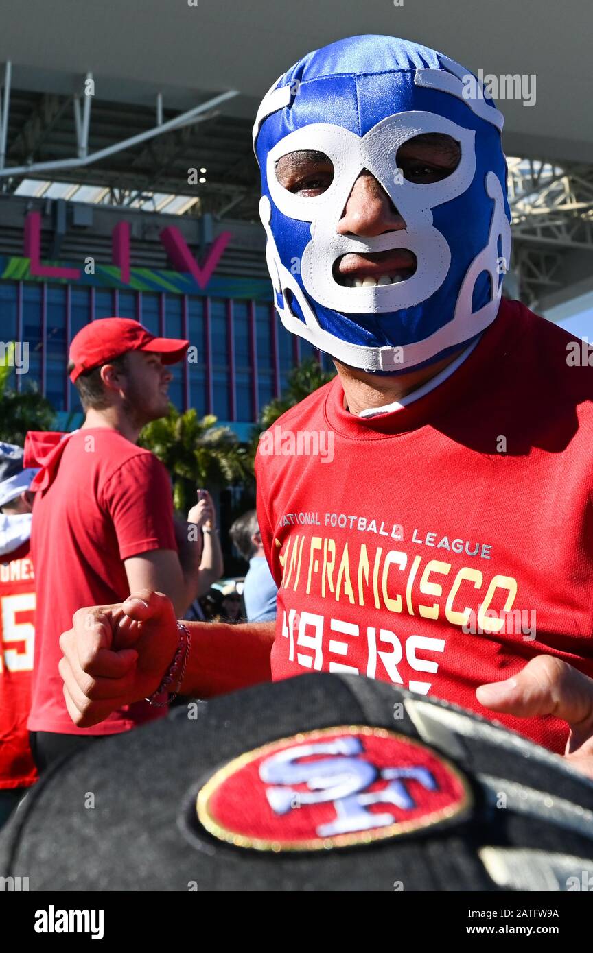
distance camera the red baseball cap at (118,343)
A) 2.25 m B) 3.35 m C) 1.51 m
B) 3.35 m
How far from the camera would you say the spot at (458,642) is?
A) 3.99 m B) 1.95 m C) 0.47 m D) 0.95 m
B) 1.95 m
Give me the depth of the spot at (439,517).
A) 4.23 m B) 2.00 m
B) 2.00 m
What's the distance from my viewpoint to the red t-shirt at (90,554)?
A) 4.90 m B) 8.07 m C) 2.98 m D) 13.29 m
C) 2.98 m
What distance separates the spot at (312,295) from the camera?
A) 8.81 m B) 18.06 m C) 2.10 m D) 4.30 m
C) 2.10 m
distance from camera to the man in red baseball cap at (101,512)?
A) 9.59 m B) 17.19 m C) 5.34 m D) 2.98 m
D) 2.98 m
Depth estimate for the spot at (424,799), please.
A) 1.29 m B) 0.34 m C) 0.66 m
A) 1.29 m
